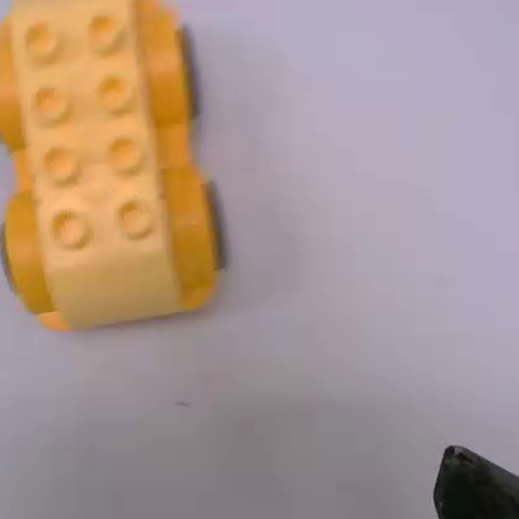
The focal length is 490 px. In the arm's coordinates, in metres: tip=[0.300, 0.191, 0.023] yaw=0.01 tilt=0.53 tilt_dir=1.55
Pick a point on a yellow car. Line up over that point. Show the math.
Yellow car: pixel (97, 161)
Going straight down, the gripper lands at: (196, 422)
Error right in the image ≈ -0.025 m
Error up in the image ≈ 0.072 m
Image right, in the arm's axes = (cos(yaw), sin(yaw)) = (cos(0.01), sin(0.01)) = (1.000, 0.010)
Image up, in the arm's axes = (-sin(yaw), cos(yaw)) = (-0.010, 1.000)
Move = error right × image right + error up × image up = -0.025 × (1.000, 0.010) + 0.072 × (-0.010, 1.000) = (-0.026, 0.072) m
New position = tip + move = (0.300, 0.191) + (-0.026, 0.072) = (0.274, 0.263) m
Length of the move = √((-0.026)² + 0.072²) = 0.077 m
Already lined up (within 0.02 m)? 0.077 ≥ 0.02, so no
